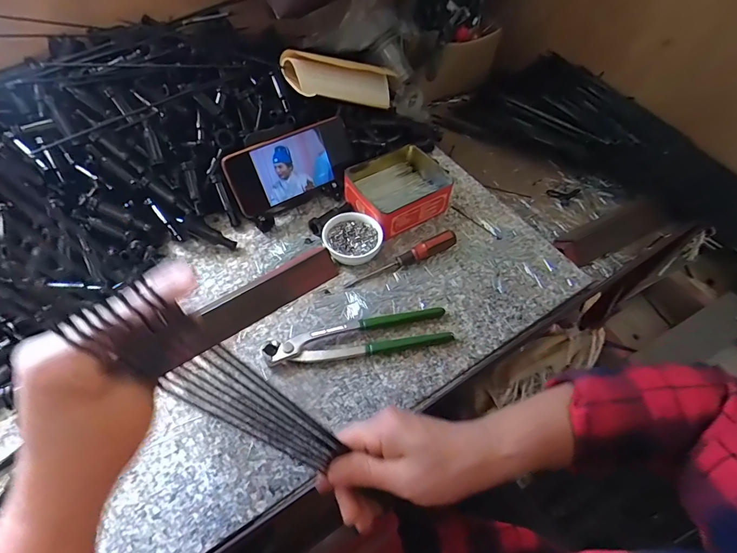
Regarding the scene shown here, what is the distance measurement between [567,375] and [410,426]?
15.5 cm

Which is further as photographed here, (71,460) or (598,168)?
(598,168)

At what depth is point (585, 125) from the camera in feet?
2.115

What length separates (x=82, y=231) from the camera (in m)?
0.431

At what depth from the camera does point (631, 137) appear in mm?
608

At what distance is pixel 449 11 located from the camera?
25.71 inches

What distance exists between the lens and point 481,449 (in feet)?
0.904

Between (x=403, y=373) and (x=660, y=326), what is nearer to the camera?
(x=403, y=373)

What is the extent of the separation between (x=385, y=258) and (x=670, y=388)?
30.7cm

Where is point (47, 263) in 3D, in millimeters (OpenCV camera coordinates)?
(-341, -14, 409)

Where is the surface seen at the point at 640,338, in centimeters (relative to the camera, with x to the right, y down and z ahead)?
(95.9, 21.8, 135.9)

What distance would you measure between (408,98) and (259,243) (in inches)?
16.90

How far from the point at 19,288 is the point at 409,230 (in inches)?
17.08

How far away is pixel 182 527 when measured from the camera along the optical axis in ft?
1.034

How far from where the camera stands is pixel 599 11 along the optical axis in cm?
67.9

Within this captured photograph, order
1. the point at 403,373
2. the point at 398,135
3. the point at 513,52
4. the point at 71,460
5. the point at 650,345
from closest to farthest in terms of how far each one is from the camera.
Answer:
1. the point at 71,460
2. the point at 403,373
3. the point at 398,135
4. the point at 513,52
5. the point at 650,345

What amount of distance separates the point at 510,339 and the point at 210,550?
0.344 m

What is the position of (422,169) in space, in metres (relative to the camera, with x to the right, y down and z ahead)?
(0.080, -0.157, 0.564)

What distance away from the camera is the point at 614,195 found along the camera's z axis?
63.3 cm

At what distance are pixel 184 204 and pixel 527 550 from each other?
570 millimetres

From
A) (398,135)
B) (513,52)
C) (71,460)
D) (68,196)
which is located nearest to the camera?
(71,460)

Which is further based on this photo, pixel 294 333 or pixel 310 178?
pixel 310 178

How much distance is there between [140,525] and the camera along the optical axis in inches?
12.40
